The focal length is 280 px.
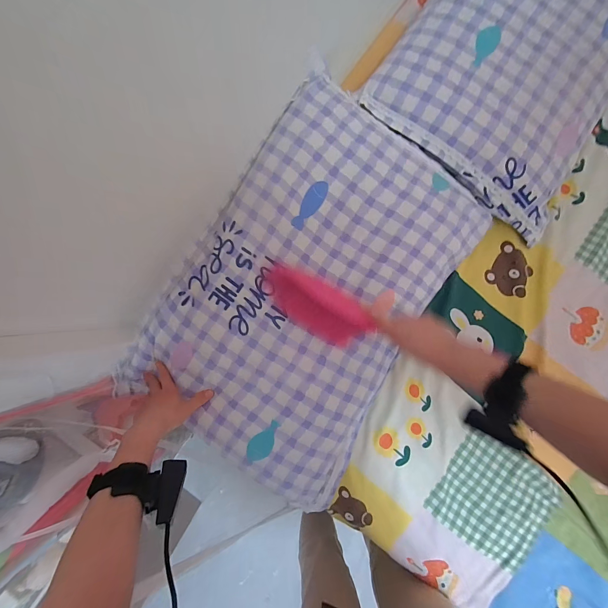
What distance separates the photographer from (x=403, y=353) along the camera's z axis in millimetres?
538

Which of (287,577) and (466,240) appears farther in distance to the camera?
(287,577)

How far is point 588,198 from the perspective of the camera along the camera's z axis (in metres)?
0.542

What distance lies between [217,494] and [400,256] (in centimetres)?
112.8

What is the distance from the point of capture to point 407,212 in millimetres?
478

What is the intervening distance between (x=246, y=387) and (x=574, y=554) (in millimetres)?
726

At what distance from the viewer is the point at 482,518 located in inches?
21.32

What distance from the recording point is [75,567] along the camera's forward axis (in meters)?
0.240

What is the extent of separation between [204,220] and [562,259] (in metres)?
0.700

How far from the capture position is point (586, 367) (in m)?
0.557

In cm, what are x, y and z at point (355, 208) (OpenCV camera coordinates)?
(9.0, -16.8, 48.6)

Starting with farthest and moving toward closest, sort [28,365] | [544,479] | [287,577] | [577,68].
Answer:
[287,577] → [544,479] → [577,68] → [28,365]

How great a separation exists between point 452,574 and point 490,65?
0.937 m

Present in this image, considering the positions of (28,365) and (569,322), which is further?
(569,322)

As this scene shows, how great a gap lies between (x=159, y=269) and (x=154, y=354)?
155 mm

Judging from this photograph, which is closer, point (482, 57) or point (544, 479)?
point (482, 57)

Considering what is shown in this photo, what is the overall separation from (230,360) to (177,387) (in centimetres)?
11.2

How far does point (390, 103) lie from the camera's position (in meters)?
0.484

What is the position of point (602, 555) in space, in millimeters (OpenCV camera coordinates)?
(602, 506, 556)

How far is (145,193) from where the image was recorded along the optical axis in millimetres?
412

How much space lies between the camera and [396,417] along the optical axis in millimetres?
547

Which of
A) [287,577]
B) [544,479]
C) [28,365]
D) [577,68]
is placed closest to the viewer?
[28,365]

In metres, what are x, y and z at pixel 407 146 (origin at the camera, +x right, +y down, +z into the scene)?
(0.183, -0.281, 0.490)
